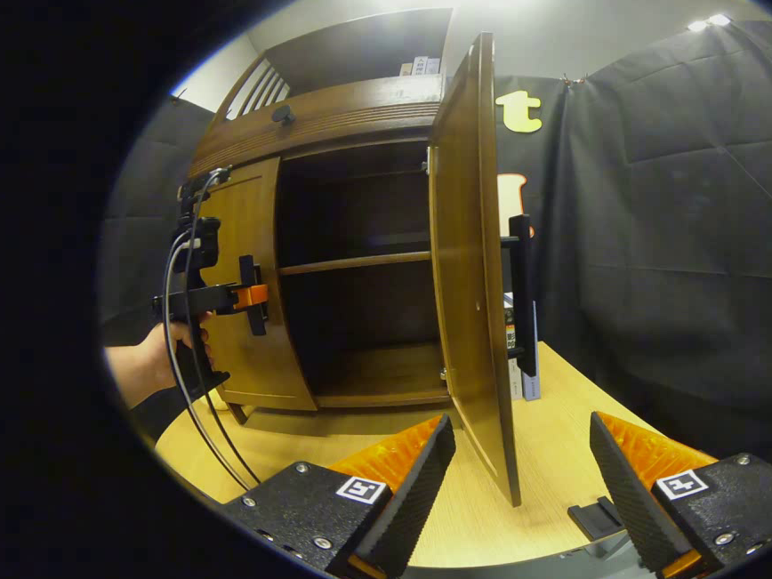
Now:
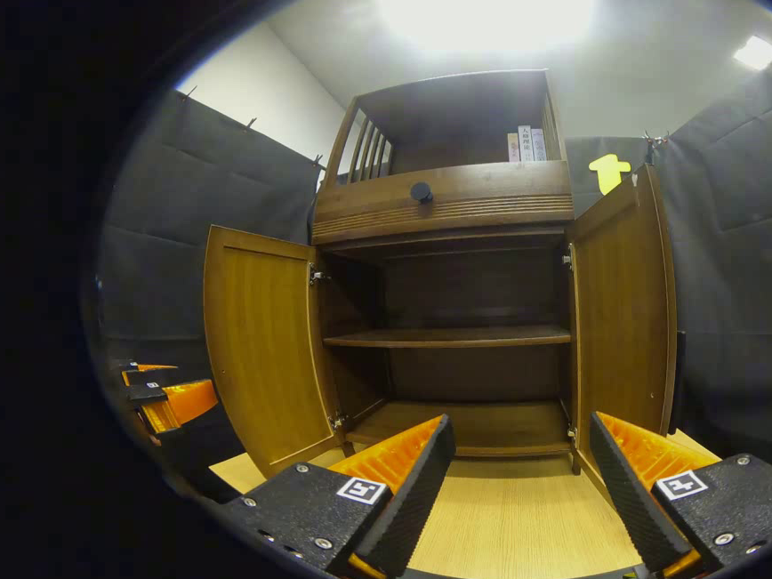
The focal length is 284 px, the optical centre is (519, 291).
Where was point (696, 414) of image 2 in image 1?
[609, 360]
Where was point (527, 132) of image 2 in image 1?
[423, 61]
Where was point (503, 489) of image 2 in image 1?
hidden
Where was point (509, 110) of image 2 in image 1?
[412, 40]
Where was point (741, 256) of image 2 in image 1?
[649, 190]
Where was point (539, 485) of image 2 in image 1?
hidden
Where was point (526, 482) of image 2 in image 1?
hidden
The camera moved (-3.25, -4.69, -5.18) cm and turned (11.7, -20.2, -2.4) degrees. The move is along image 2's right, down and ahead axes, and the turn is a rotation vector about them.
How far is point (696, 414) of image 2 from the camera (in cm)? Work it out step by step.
Match in image 1: (609, 360)
Lens distortion: too large to triangulate
Estimated depth ~ 61.2 cm
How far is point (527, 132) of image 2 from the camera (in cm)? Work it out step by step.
Match in image 1: (423, 61)
Lens distortion: too large to triangulate
Estimated depth ~ 60.5 cm
